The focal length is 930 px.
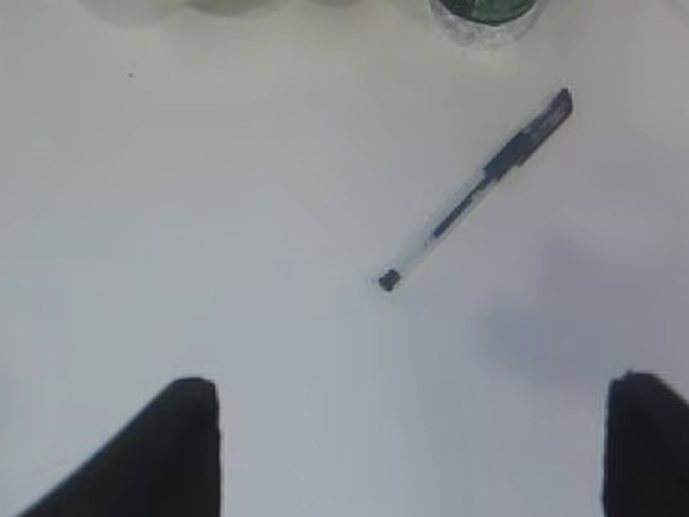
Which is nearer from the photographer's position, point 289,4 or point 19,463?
point 19,463

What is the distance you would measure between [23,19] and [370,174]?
0.680ft

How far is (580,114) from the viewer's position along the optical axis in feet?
1.617

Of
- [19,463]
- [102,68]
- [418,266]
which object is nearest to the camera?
[19,463]

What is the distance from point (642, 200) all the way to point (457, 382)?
0.456 ft

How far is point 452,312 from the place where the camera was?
0.450 metres

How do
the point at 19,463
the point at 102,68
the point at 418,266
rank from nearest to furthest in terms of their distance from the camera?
the point at 19,463 < the point at 418,266 < the point at 102,68

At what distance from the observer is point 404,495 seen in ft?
1.373

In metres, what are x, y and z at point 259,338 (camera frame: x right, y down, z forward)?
(-0.040, 0.038, 0.443)

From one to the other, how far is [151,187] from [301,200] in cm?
7.5

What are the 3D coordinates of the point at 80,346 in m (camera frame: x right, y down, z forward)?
(-0.121, 0.040, 0.441)

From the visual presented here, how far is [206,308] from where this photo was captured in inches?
17.65

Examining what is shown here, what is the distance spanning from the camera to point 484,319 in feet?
1.472

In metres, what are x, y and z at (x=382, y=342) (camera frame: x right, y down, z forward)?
(0.018, 0.040, 0.444)

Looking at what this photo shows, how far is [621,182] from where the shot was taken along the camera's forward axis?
0.478 metres

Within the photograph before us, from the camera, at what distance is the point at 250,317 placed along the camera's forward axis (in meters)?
0.447

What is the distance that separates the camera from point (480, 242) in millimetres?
463

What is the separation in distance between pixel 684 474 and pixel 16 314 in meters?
0.401

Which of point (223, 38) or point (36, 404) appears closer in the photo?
point (36, 404)

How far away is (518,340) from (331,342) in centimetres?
9.0

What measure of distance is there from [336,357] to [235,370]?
0.047 metres

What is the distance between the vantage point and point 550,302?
453mm
